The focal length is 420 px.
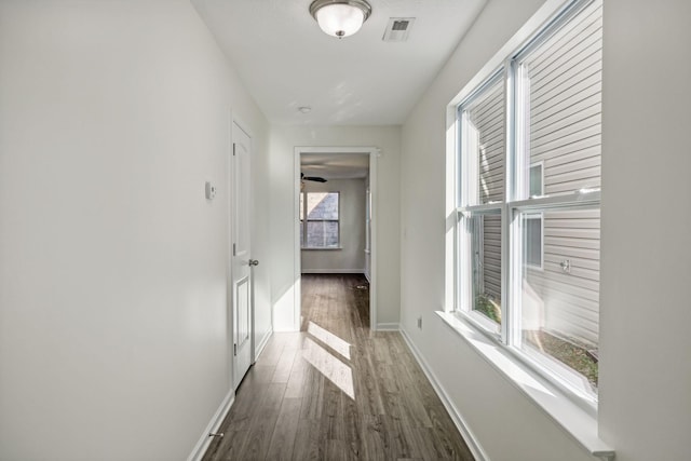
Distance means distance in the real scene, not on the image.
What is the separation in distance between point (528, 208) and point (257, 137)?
2.82 metres

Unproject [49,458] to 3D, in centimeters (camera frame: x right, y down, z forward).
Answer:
(-76, 58, 107)

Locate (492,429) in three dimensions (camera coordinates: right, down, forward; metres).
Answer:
(0.73, 0.98, 2.06)

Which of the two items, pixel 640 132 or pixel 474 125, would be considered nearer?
pixel 640 132

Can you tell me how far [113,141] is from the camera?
1.39 meters

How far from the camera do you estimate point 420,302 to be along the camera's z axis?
3.89m

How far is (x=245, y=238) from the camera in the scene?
3520 millimetres

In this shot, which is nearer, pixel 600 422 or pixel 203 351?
pixel 600 422

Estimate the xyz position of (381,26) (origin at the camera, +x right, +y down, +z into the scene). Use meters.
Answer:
(0.21, -1.18, 2.40)

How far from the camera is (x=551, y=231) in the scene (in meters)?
1.73

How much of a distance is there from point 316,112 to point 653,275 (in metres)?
3.64

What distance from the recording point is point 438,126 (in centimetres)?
319

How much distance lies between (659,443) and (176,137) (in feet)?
6.75

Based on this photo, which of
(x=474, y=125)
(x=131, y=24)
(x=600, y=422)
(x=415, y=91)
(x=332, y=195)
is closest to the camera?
(x=600, y=422)

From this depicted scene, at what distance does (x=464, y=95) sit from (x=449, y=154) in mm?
425

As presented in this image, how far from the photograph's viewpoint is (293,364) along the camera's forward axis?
376 centimetres

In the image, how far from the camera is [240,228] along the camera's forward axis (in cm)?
333

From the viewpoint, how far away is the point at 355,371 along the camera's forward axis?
11.7 ft

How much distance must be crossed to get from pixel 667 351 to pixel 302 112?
12.5 feet

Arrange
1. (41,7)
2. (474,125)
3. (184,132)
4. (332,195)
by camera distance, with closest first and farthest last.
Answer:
(41,7), (184,132), (474,125), (332,195)

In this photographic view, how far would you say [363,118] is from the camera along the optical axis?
14.8ft

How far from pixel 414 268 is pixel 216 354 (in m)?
2.22
